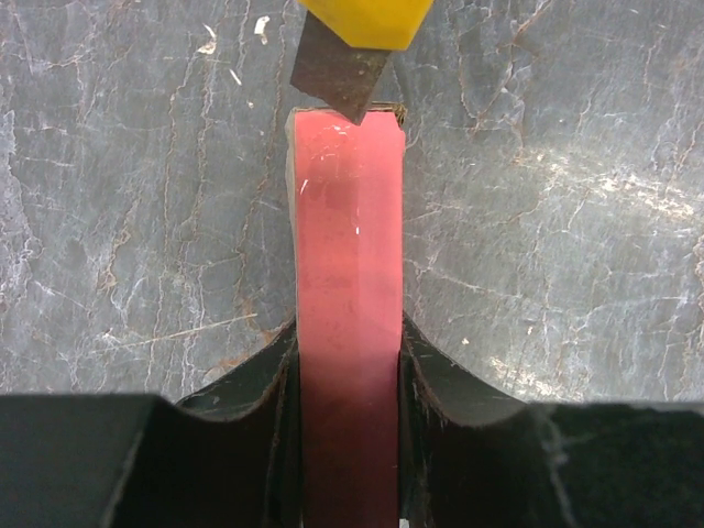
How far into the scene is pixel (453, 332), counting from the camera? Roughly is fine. Estimated at 18 cm.
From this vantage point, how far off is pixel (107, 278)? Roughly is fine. 21 cm from the camera.
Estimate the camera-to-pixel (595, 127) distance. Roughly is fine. The depth is 16 cm.
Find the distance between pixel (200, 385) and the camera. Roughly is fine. Maybe 20 cm.
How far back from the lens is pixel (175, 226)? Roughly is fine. Estimated at 20 cm.
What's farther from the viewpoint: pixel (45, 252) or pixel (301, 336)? pixel (45, 252)
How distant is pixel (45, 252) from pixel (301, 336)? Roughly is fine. My estimate is 18 cm.
